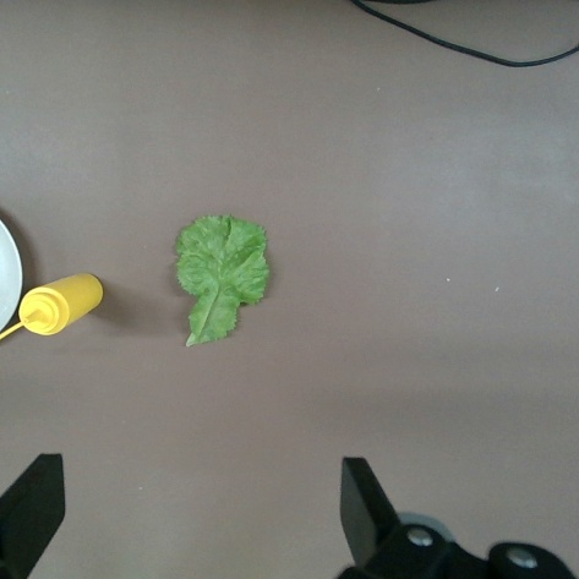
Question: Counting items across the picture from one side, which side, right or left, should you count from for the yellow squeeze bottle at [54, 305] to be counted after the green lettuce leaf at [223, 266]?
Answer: right

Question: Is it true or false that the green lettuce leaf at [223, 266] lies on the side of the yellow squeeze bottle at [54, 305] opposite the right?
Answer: false

